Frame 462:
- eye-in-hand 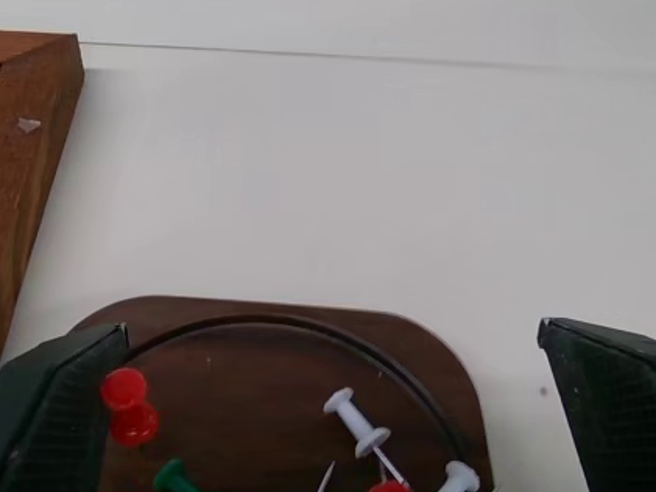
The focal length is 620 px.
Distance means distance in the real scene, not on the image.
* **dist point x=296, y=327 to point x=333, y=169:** 64 millimeters
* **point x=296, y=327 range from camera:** 140 millimeters
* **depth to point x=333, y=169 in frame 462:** 187 millimeters
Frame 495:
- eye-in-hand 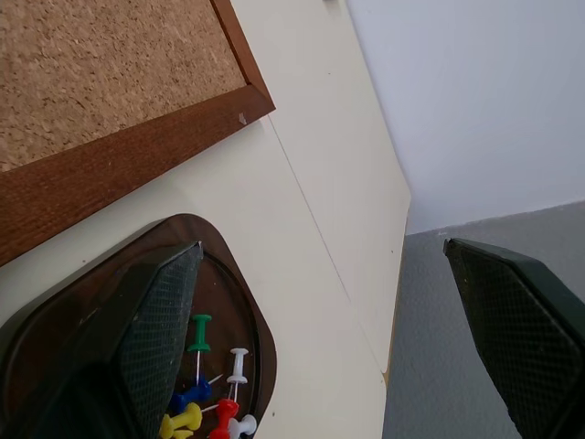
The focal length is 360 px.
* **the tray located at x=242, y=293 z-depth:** 164 millimeters
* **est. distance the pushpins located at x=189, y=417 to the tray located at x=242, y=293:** 57 millimeters
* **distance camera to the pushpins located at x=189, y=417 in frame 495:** 118 millimeters
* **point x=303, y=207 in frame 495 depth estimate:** 260 millimeters
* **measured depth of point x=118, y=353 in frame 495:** 56 millimeters
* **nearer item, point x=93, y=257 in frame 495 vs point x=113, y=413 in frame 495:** point x=113, y=413 in frame 495
